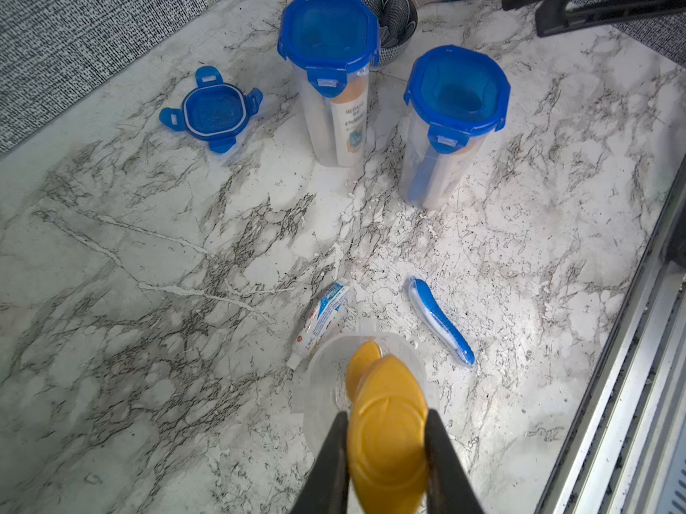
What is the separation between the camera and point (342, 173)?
37.2cm

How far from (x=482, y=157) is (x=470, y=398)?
287mm

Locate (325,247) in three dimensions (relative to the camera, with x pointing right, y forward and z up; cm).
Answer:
(-1.8, 34.3, 1.0)

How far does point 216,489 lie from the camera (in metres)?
0.277

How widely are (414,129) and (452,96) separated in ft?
0.130

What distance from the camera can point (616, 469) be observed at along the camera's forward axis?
26.4 centimetres

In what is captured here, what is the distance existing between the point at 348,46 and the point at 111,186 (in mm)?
311

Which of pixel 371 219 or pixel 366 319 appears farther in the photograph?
pixel 371 219

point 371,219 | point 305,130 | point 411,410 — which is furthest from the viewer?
point 305,130

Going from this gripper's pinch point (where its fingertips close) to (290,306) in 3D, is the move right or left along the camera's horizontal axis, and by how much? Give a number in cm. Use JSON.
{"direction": "left", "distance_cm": 6.7}

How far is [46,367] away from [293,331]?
232mm

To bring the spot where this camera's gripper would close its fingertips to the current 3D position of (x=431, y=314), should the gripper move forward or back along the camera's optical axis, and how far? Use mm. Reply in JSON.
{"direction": "forward", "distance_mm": 206}

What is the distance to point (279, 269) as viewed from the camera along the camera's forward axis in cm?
33.6

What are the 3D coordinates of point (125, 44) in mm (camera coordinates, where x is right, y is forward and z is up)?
(-289, 435, 269)

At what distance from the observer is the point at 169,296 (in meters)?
0.331

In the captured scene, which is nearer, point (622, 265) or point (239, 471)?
point (239, 471)

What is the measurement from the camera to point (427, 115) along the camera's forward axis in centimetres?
22.3

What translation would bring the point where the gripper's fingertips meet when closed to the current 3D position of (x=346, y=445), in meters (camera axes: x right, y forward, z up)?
(-0.011, -0.016, 0.004)

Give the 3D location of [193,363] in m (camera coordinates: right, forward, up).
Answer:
(-0.148, 0.311, -0.101)

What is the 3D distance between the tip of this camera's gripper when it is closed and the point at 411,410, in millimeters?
20

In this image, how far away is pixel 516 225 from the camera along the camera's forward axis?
0.343 m

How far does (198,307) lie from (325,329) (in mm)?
137

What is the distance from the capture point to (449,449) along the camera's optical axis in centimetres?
7.2

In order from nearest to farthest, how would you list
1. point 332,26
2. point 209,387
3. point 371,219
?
point 332,26
point 209,387
point 371,219

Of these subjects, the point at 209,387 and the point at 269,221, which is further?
the point at 269,221

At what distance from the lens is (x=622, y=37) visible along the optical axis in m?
0.433

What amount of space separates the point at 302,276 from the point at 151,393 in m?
0.177
